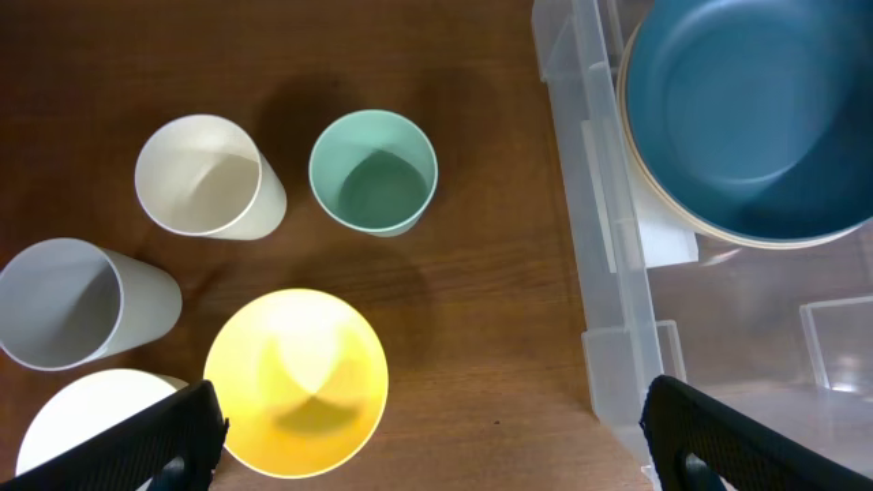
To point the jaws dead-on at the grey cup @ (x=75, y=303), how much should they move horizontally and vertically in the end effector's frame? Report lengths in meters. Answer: 0.254 meters left; 0.099 meters down
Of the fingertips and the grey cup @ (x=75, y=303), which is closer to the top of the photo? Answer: The grey cup @ (x=75, y=303)
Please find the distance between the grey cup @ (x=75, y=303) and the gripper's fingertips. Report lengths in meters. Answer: 0.330 meters
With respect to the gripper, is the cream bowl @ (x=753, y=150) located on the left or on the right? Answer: Right
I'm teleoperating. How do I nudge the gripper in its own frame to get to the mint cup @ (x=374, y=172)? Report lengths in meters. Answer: 0.050 meters left; 0.030 meters down; 0.270 meters forward
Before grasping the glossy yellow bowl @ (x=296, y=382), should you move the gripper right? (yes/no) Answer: No
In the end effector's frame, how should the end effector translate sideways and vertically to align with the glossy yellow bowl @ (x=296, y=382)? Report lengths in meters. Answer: 0.105 meters left; 0.164 meters down
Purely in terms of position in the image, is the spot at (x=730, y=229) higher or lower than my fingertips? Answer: Higher
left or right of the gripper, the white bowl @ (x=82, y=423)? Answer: Left
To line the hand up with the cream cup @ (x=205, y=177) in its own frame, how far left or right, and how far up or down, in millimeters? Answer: 171 millimeters left; 25 millimeters down
